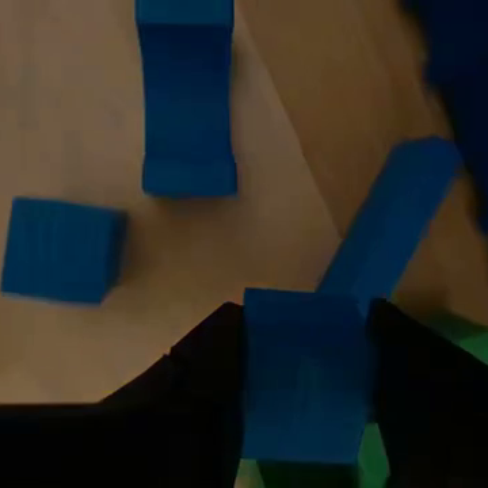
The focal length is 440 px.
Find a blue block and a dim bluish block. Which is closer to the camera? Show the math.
Blue block: at (64, 243), depth ≈ 13.2 cm
Dim bluish block: at (416, 175), depth ≈ 15.3 cm
Compare the depths: 13.2 < 15.3
Answer: blue block
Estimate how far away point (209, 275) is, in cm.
17.0
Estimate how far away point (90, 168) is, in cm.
15.9
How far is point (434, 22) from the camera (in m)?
0.17
